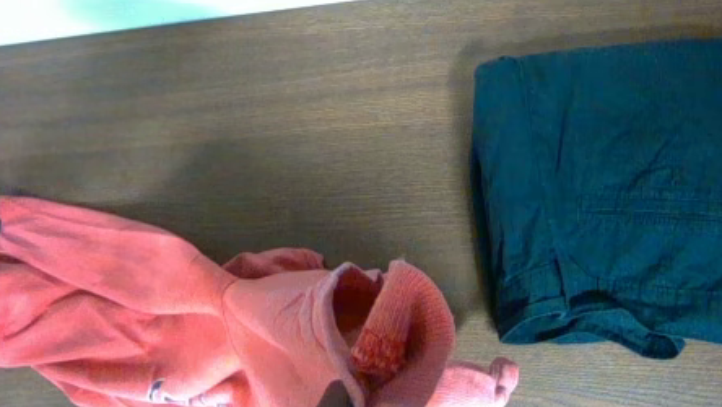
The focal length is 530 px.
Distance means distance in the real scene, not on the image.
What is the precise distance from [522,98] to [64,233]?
457 millimetres

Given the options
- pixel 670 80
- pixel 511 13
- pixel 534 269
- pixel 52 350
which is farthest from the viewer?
pixel 511 13

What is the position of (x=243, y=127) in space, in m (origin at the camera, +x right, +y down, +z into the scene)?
(-0.124, -0.080, 0.561)

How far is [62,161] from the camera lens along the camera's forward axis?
59.0 cm

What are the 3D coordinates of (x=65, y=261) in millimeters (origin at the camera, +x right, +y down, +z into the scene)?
(-284, 56, 506)

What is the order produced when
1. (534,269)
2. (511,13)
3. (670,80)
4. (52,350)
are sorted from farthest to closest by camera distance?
(511,13) > (52,350) > (670,80) > (534,269)

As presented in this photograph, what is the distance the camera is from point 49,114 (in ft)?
2.00

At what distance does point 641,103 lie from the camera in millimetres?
440

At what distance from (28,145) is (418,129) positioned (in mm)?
445

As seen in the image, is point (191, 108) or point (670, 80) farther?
point (191, 108)

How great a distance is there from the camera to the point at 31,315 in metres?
0.50

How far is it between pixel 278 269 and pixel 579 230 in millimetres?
263

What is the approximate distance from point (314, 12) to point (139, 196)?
0.27 meters

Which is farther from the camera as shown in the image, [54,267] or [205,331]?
[54,267]

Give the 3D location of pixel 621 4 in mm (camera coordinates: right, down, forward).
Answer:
(259, -197, 523)

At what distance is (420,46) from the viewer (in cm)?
55.0

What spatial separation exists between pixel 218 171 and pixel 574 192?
0.35 metres

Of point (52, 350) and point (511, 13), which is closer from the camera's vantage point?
point (52, 350)

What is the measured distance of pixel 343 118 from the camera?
1.782 feet

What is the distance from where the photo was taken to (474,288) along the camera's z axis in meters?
0.47

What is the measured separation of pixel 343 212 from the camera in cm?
51.6

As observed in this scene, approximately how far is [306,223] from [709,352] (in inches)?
14.49

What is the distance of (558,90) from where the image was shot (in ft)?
1.50
